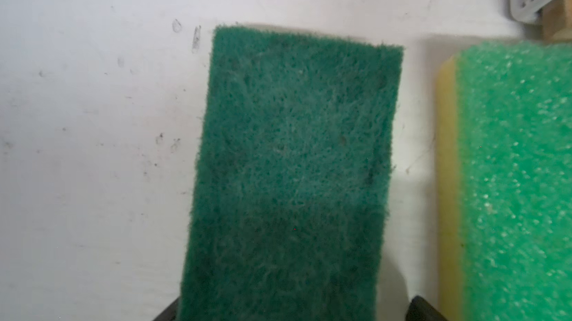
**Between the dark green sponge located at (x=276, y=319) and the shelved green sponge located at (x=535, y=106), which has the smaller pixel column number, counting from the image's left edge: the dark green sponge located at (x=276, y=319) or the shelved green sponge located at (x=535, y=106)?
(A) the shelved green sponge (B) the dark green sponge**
B

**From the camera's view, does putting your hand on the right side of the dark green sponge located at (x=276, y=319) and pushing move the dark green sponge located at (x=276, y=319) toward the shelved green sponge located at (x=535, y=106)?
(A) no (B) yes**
A

